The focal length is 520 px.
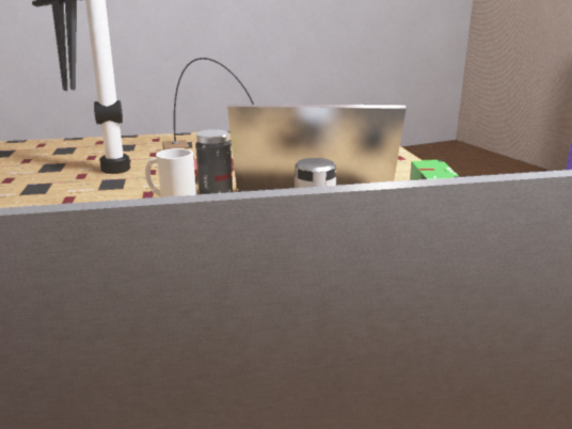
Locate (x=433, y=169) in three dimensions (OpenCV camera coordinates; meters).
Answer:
(0.290, -0.089, 1.015)

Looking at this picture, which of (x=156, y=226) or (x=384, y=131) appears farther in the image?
(x=384, y=131)

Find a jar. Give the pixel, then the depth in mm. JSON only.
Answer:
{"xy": [213, 162], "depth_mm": 1024}

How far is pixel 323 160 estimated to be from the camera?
3.106 feet

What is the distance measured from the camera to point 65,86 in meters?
0.73

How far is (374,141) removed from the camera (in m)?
1.01

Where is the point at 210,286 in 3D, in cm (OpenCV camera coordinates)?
(-7.8, 7.4, 53.9)

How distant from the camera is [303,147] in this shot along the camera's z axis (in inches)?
40.46

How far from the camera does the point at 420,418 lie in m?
0.67

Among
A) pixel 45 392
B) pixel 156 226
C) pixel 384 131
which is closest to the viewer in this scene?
pixel 156 226

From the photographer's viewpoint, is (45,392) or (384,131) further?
(384,131)

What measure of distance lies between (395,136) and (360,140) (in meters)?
0.07

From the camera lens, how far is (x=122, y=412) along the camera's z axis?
0.58 meters

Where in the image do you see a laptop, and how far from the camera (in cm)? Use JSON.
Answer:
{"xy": [314, 134], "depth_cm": 100.5}

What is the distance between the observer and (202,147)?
1.02 m

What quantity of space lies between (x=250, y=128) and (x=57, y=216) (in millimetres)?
565

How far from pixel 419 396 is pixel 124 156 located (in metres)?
0.89

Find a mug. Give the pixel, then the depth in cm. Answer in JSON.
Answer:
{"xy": [173, 173], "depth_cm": 97.1}

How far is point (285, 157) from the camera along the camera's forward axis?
41.18 inches

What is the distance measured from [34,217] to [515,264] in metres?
0.52
